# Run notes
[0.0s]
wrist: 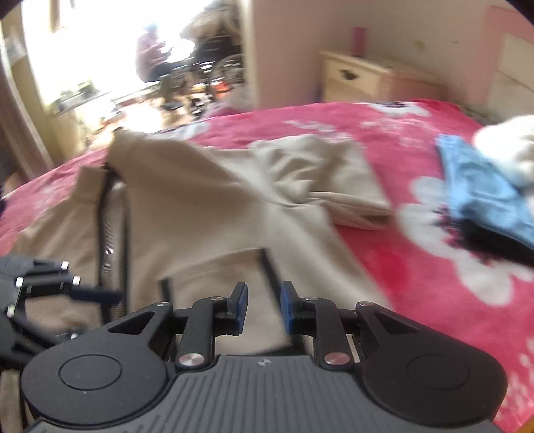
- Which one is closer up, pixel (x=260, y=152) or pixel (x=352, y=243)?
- pixel (x=352, y=243)
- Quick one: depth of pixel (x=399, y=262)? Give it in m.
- about 0.250 m
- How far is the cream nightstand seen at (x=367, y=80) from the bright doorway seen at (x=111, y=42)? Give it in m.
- about 2.687 m
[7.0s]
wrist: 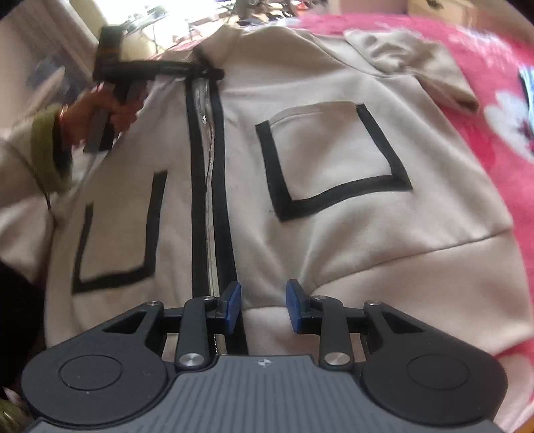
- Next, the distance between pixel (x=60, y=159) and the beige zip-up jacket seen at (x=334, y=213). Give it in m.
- about 0.383 m
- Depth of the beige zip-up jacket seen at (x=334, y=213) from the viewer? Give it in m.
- about 0.176 m
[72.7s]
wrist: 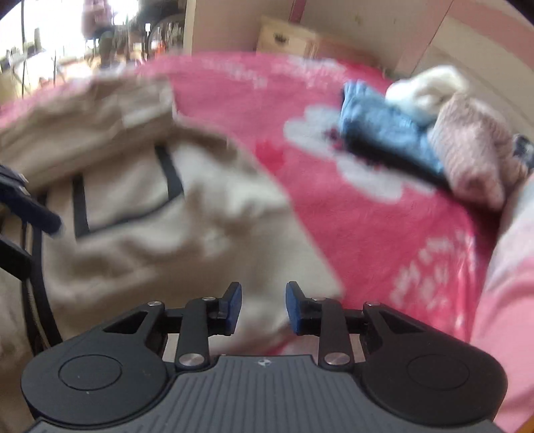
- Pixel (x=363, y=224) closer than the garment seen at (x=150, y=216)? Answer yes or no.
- no
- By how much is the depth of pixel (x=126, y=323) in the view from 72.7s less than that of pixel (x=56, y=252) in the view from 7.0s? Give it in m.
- 0.181 m
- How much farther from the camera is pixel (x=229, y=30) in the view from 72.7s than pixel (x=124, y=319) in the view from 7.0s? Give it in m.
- 1.078 m
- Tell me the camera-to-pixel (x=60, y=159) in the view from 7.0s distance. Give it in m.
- about 0.272 m
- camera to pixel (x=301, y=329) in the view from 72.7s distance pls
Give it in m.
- about 0.090 m
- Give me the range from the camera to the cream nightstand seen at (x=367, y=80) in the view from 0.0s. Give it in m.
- about 0.862 m
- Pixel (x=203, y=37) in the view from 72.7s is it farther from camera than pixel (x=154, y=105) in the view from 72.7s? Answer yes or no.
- yes
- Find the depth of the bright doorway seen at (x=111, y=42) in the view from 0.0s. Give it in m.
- about 1.747 m
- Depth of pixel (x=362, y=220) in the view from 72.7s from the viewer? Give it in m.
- about 0.265 m
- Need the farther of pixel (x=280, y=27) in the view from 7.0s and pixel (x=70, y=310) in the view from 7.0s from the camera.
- pixel (x=280, y=27) in the view from 7.0s
